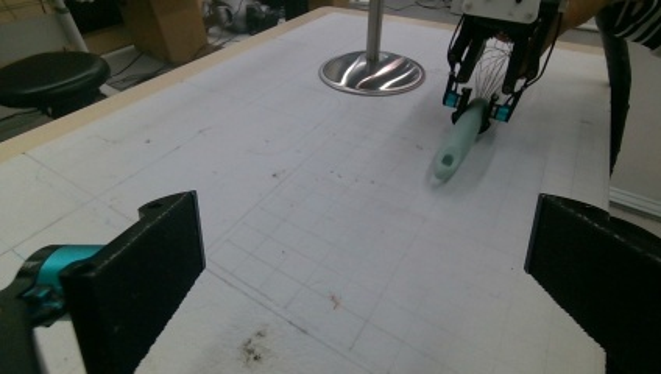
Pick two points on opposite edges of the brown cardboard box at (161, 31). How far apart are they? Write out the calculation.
True span ≈ 48.0 cm
Endpoints: (130, 31), (205, 31)
Apparent span = 205 − 130 = 75 px
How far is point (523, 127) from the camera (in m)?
0.37
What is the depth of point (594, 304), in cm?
7.0
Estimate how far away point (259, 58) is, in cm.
52.8
